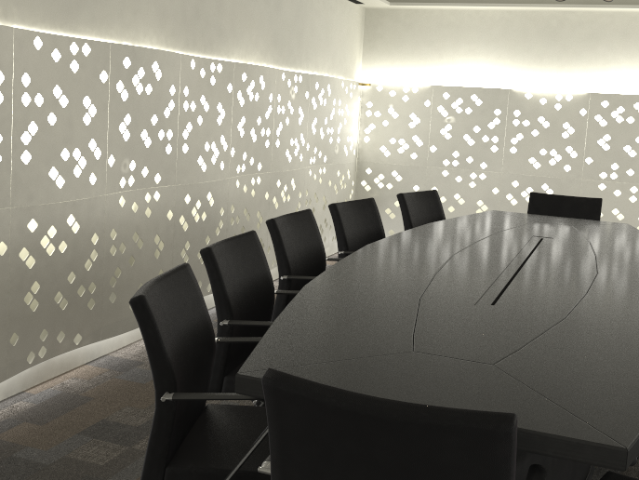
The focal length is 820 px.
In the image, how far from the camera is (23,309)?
3.14 meters

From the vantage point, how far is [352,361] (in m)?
1.79

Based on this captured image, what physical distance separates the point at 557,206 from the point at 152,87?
2.52 metres

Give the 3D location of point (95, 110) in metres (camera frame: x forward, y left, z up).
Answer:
(3.50, 0.96, 0.56)

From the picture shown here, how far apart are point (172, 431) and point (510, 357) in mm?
782

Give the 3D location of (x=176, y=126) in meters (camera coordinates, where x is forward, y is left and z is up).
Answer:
(4.04, 0.71, 0.56)

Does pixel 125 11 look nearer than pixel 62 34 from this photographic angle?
No

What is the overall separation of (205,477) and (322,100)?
14.2ft

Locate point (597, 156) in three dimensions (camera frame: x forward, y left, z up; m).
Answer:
(6.22, -2.09, 0.63)

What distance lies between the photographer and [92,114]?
3488mm

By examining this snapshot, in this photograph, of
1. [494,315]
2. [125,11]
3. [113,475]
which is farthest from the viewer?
[125,11]

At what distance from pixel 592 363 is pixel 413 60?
5155mm

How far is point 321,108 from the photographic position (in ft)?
19.4

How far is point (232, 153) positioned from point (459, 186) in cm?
244

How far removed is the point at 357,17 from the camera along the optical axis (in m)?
6.66

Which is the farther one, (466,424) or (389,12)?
(389,12)

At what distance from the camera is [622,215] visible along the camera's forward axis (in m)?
6.34

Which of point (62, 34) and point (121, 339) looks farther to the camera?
point (121, 339)

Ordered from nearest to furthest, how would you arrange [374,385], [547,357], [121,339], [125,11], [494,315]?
1. [374,385]
2. [547,357]
3. [494,315]
4. [125,11]
5. [121,339]

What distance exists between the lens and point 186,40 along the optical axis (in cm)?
415

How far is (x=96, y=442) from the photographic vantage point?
286 cm

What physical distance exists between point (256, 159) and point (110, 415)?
2.26 metres

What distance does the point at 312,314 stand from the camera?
7.06ft
